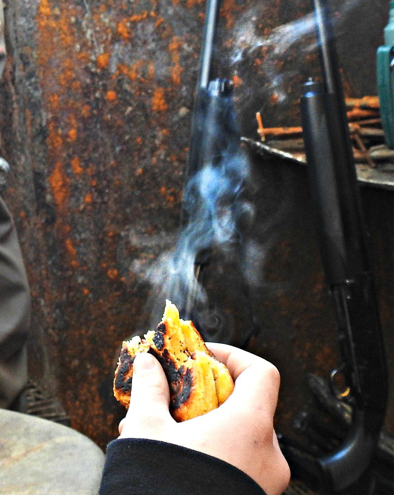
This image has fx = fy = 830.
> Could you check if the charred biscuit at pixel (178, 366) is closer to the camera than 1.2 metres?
Yes.
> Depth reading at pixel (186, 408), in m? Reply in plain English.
About 0.535 metres.
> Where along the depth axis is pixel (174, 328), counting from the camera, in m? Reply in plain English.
Around 0.574 metres.
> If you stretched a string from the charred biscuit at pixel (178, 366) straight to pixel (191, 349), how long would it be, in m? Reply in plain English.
Estimated: 0.026 metres.
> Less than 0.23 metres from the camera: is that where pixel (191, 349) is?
No.
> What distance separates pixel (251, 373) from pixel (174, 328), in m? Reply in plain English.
Straight line: 0.061 metres.
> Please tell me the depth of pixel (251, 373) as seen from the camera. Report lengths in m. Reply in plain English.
Maybe 0.559 metres.
